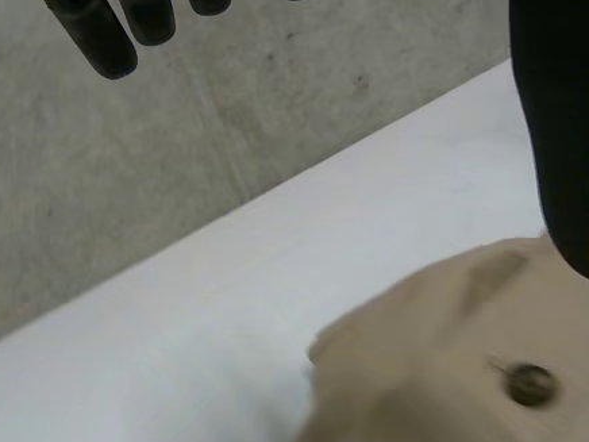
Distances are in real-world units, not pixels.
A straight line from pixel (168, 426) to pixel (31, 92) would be 13.2 inches long.
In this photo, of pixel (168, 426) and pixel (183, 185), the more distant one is pixel (183, 185).
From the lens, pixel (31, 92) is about 19.9 inches away.
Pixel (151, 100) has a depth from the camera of 22.2 inches.
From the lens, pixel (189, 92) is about 22.9 inches away.
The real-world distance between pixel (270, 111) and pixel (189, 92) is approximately 4.0 inches.
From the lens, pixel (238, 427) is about 14.2 inches away.
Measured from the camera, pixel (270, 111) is 24.9 inches away.
